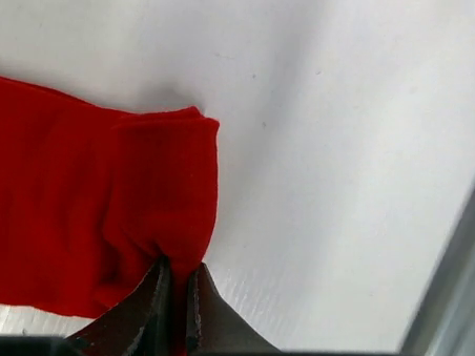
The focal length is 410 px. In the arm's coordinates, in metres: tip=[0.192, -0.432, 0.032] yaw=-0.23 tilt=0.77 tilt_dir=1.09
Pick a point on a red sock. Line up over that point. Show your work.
Red sock: at (16, 192)
Spot straight below the gripper: (174, 257)
Gap right in the picture ≈ -0.058 m
Gap up in the picture ≈ 0.028 m
Picture right, in the arm's axes = (cos(yaw), sin(yaw)) = (cos(-0.23), sin(-0.23)) = (0.974, -0.228)
Picture up, in the arm's axes = (-sin(yaw), cos(yaw)) = (0.228, 0.974)
Move = gap right × picture right + gap up × picture up = -0.058 × (0.974, -0.228) + 0.028 × (0.228, 0.974) = (-0.050, 0.040) m
Goal = tip + move = (0.192, -0.432) + (-0.050, 0.040) = (0.142, -0.392) m
Distance to move = √((-0.050)² + 0.040²) = 0.064 m
Lined up already (within 0.02 m)? 0.064 ≥ 0.02, so no
